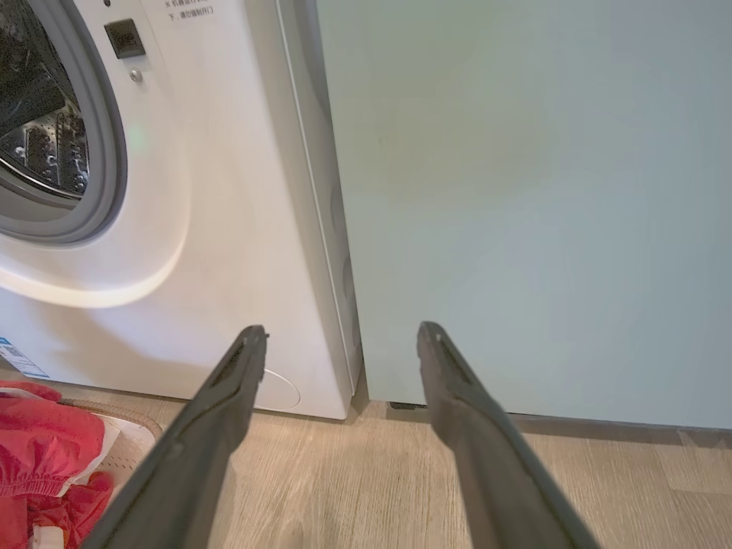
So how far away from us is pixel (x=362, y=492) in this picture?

45.6 centimeters

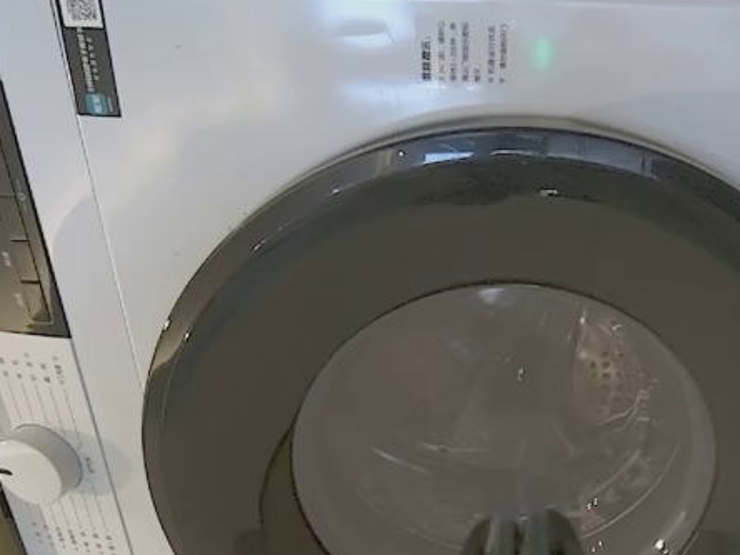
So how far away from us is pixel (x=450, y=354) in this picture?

54.1 centimeters

